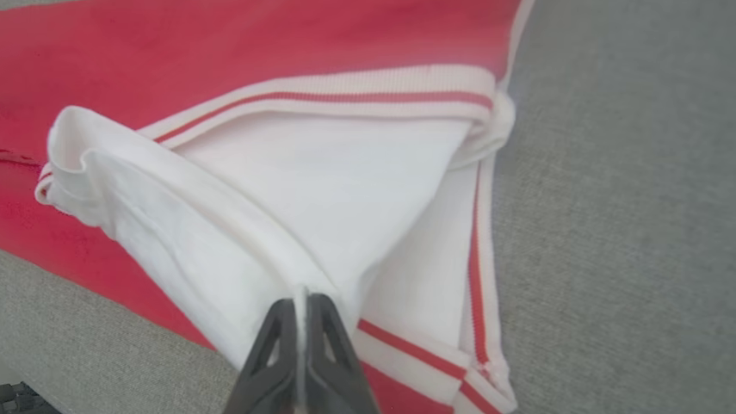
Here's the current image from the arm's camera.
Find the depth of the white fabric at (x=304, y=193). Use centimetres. The depth is 13.5 cm.
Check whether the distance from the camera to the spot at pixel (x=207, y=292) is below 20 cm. Yep
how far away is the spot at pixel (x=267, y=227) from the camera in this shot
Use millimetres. About 120 mm from the camera.
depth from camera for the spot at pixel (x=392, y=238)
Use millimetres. It's roughly 124 mm from the lens.
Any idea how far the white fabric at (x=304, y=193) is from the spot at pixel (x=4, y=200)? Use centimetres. They're about 17.5 cm apart.
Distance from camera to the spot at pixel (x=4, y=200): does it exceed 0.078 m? Yep
